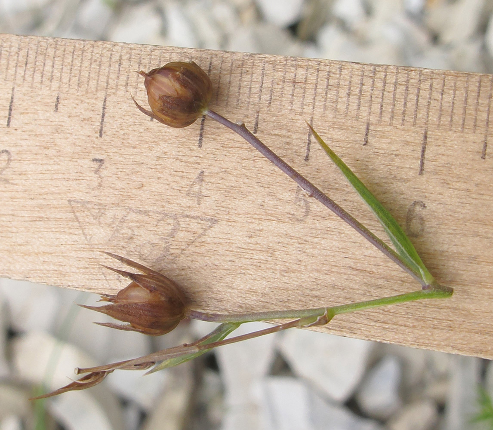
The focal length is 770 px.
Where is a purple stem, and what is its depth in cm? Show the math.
Location: (313, 190)
Edge pixels: (208, 109), (422, 281)
Size in the image = √((422 − 208)² + (281 − 109)²) = 275 px
True size ≈ 2.6 cm
Depth = focal length × true size / size in the image = 770 × 2.6 / 275 = 7.3 cm
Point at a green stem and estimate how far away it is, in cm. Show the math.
Location: (274, 315)
Edge pixels: (76, 371), (448, 288)
Size in the image = √((448 − 76)² + (371 − 288)²) = 381 px
True size ≈ 3.5 cm
Depth = focal length × true size / size in the image = 770 × 3.5 / 381 = 7.1 cm
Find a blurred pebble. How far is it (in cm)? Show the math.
Location: (326, 360)
Edge pixels: (280, 341), (362, 375)
Size in the image = √((362 − 280)² + (375 − 341)²) = 89 px
True size ≈ 1.3 cm
Depth = focal length × true size / size in the image = 770 × 1.3 / 89 = 11.2 cm
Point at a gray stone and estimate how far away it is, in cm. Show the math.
Location: (244, 376)
Edge pixels: (236, 429), (253, 322)
Size in the image = √((253 − 236)² + (429 − 322)²) = 108 px
True size ≈ 1.7 cm
Depth = focal length × true size / size in the image = 770 × 1.7 / 108 = 12.1 cm
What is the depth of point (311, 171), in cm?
7.6
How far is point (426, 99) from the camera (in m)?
0.07
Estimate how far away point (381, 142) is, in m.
0.07
